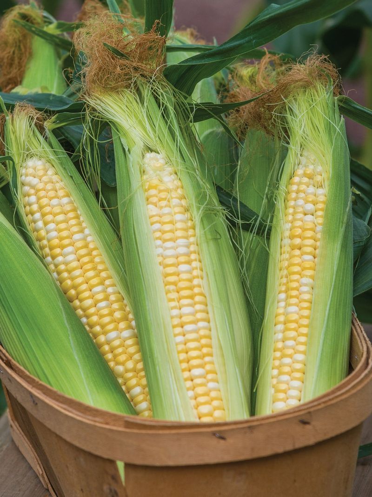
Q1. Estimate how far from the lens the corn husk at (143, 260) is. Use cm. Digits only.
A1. 42.2

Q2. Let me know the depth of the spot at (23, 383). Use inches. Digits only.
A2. 15.4

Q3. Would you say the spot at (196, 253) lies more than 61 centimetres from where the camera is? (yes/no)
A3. no

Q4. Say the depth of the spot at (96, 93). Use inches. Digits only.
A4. 18.1

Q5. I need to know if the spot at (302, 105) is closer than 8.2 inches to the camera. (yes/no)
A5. no

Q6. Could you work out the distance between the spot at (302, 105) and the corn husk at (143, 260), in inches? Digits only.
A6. 5.7

